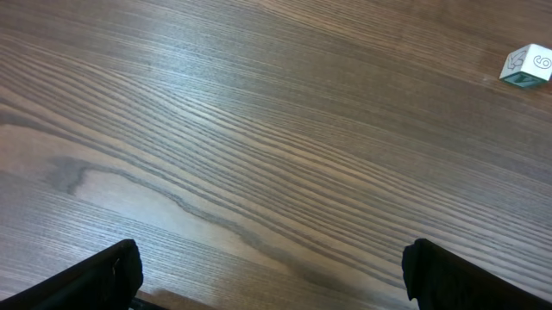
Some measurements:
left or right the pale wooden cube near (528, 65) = right
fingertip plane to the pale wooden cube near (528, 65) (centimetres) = 21.9
